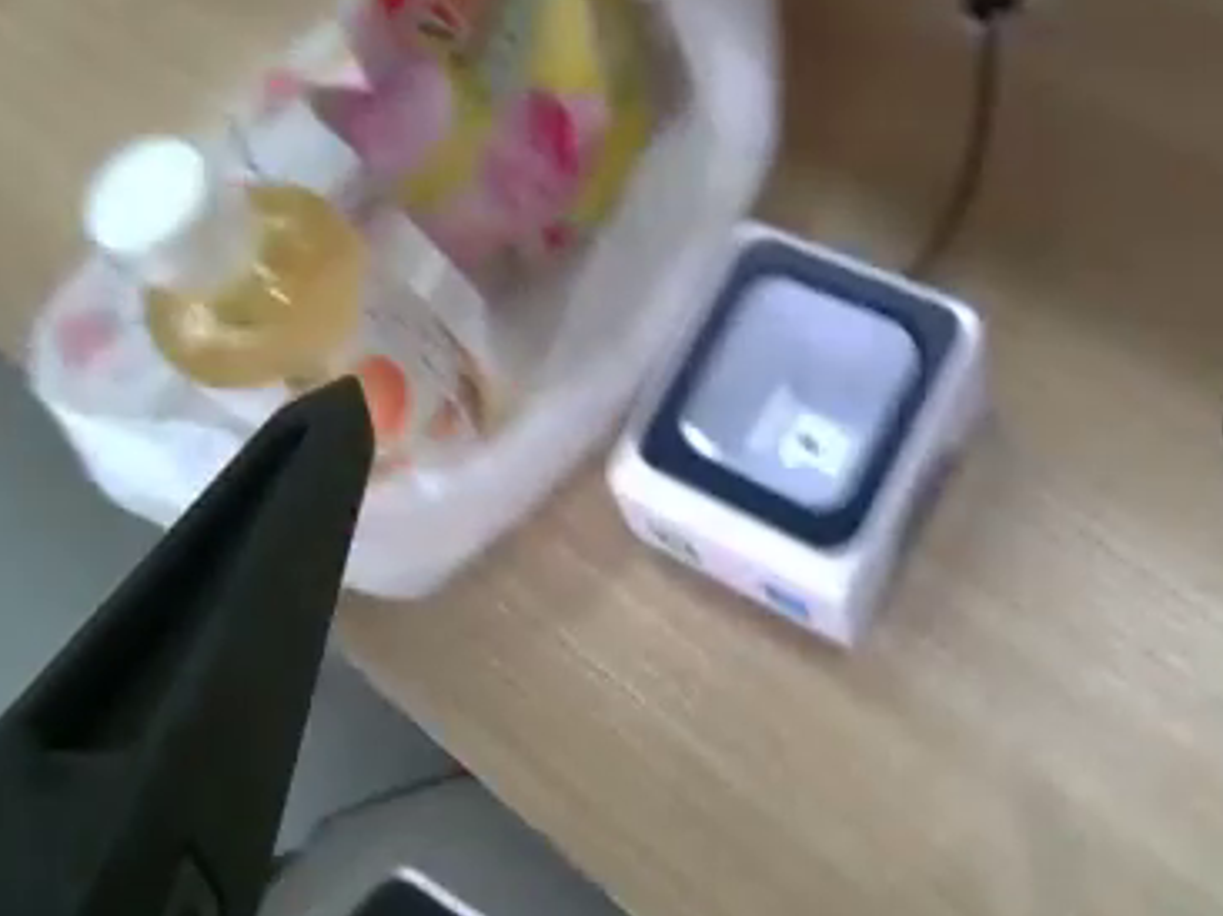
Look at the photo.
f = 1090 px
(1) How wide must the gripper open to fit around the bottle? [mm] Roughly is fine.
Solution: Approximately 79 mm
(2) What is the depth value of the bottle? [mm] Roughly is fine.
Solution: Approximately 310 mm
